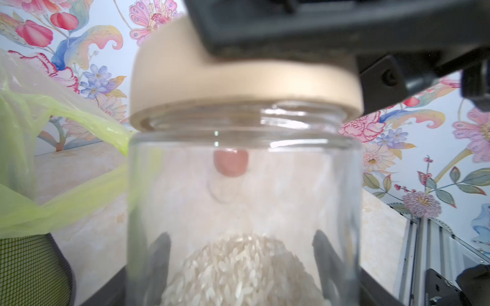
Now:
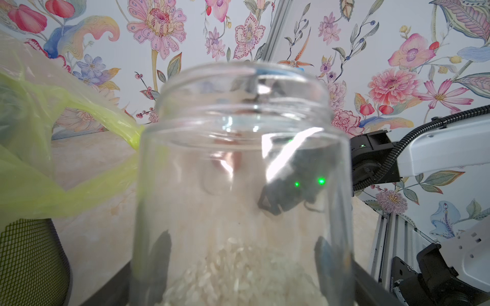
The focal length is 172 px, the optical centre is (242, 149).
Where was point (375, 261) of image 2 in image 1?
[404, 274]
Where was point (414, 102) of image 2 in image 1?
[444, 90]
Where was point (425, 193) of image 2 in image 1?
[463, 195]
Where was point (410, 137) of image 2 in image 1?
moved
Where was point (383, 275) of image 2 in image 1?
[415, 290]
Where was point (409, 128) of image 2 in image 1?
[440, 121]
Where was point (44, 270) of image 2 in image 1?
[40, 283]
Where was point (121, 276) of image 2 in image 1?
on the gripper
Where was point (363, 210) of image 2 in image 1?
[388, 214]
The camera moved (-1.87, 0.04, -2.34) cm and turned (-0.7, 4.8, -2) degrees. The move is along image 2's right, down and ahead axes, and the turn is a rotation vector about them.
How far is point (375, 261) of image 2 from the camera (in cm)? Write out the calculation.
In image 1: (404, 274)
Lens distortion: small, but non-square pixels can throw off triangulation
Estimated depth: about 46.1 cm
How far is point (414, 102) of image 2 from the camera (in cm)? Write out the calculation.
In image 1: (444, 90)
Lens distortion: small
Corrected for the turn = (444, 90) rotated by (0.7, -4.8, 2) degrees = (415, 99)
Parallax in y = 99 - 102 = -3 px, too small to triangulate
Estimated depth: about 52.7 cm
